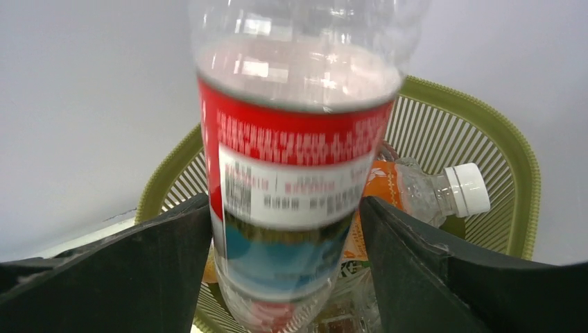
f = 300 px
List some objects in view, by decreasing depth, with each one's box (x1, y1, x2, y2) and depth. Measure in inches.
green plastic basket: [136, 77, 541, 333], 10.7 in
orange labeled bottle: [343, 158, 490, 261], 6.8 in

